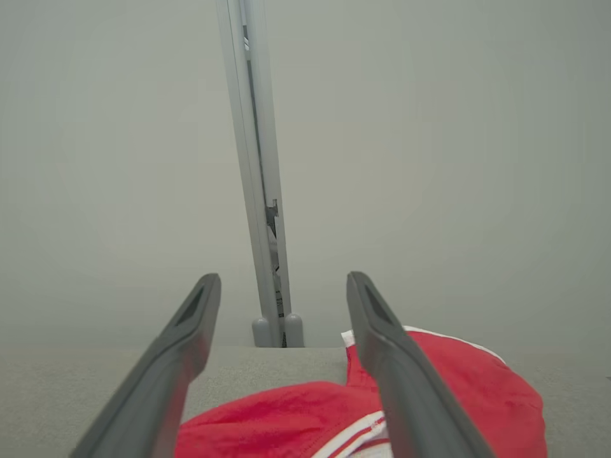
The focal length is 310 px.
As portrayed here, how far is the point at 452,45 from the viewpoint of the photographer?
1.633ft

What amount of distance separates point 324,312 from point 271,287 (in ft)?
0.420

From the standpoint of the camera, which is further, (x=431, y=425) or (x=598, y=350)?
(x=598, y=350)

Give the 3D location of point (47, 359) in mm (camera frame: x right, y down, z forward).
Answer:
(-361, 184, 404)

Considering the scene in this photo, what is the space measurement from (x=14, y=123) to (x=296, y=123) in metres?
0.554

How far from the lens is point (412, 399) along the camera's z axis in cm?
6.5

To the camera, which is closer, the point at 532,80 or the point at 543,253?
the point at 532,80

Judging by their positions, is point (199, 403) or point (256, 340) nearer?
point (199, 403)

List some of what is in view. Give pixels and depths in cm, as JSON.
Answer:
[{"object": "red garment", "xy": [279, 420], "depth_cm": 22.5}]

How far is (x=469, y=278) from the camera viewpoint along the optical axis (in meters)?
0.631

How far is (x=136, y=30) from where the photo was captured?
0.503m

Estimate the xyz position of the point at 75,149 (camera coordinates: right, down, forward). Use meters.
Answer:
(-0.449, -0.156, 0.571)

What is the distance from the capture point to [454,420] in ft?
0.198

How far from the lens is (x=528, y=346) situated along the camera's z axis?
66.9cm

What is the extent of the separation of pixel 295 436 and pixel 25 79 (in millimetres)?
737

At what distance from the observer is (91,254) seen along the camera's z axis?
64.7 centimetres

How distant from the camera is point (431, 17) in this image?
487 millimetres

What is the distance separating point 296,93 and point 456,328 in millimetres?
559
